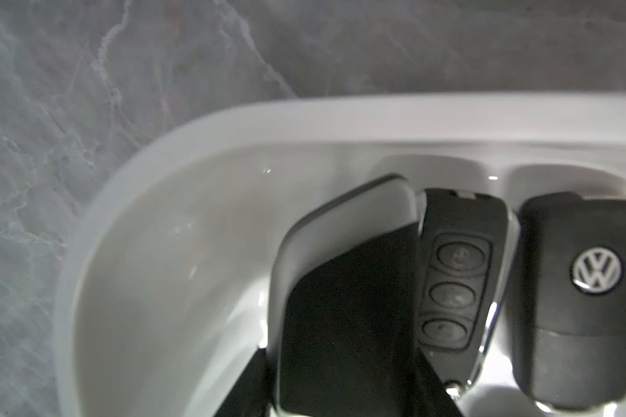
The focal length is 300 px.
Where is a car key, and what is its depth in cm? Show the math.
Location: (581, 291)
Edge pixels: (564, 409), (590, 199)
Apparent size = sqrt((590 - 564)^2 + (409 - 199)^2) = 212 px
Real size ≈ 6.2 cm
Depth = focal length * real size / apparent size = 300 * 6.2 / 212 = 8.8 cm
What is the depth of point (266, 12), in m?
0.11
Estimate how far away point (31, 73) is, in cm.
12.6
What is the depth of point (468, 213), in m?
0.09
